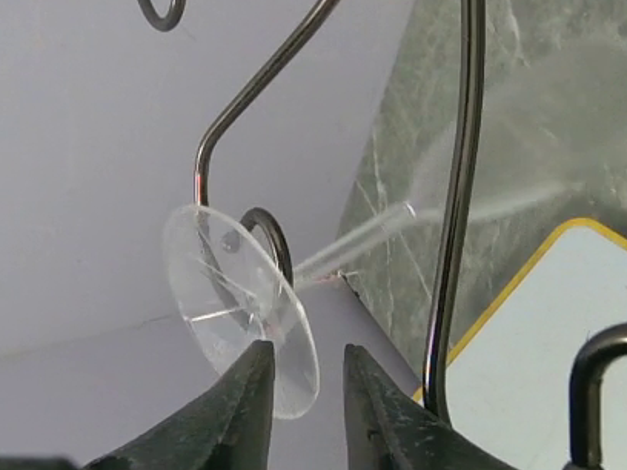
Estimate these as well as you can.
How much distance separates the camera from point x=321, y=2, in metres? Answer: About 0.138 metres.
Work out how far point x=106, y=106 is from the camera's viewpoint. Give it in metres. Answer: About 0.485 metres.
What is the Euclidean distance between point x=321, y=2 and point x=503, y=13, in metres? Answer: About 0.393 metres.
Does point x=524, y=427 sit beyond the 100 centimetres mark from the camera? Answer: No.
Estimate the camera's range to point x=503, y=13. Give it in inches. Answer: About 19.0 inches.
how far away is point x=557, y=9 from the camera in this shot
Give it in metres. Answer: About 0.442 metres.
